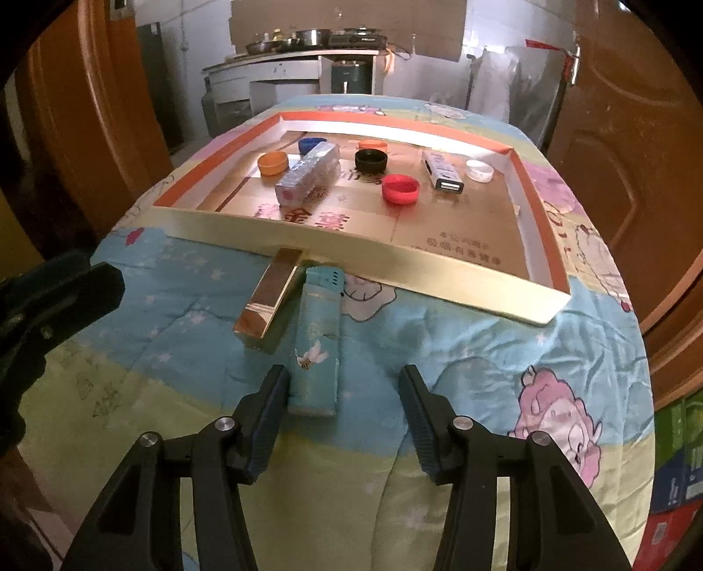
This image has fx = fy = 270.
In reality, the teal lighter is 2.0 centimetres wide.
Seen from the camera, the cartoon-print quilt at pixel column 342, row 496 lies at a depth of 9.3 centimetres.
